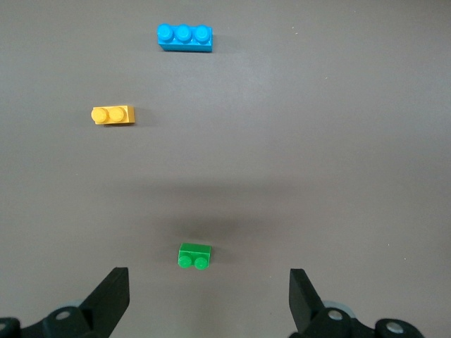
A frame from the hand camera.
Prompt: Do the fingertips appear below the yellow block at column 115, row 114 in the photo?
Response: Yes.

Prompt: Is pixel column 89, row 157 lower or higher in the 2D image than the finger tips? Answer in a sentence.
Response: In the 2D image, pixel column 89, row 157 appears higher than the finger tips.

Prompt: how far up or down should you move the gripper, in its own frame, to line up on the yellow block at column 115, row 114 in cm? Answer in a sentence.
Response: Seen from the wrist camera, the yellow block at column 115, row 114 sits off the gripper axis vertically, at 13.7 cm up.

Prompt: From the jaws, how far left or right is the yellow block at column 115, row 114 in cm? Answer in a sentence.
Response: Centering the tool tip on the yellow block at column 115, row 114 calls for a sideways translation of 19.2 cm left.

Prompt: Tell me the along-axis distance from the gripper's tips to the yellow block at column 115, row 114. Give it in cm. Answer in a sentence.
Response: The fingertips would draw even with the yellow block at column 115, row 114 after a forward move of 33.6 cm.

